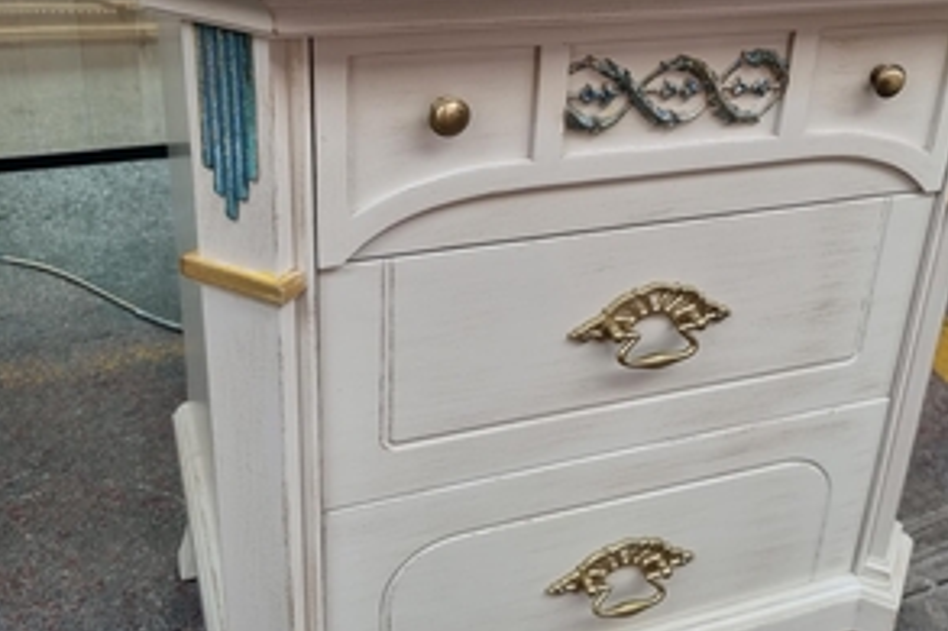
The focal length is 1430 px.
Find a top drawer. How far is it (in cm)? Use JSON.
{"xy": [626, 124], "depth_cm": 78.8}
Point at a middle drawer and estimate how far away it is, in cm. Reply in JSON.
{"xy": [609, 338], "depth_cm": 84.9}
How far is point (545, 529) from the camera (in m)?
0.907
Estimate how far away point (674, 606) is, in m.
0.991
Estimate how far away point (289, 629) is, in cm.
84.1
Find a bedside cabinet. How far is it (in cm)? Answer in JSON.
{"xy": [551, 257], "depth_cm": 81.0}
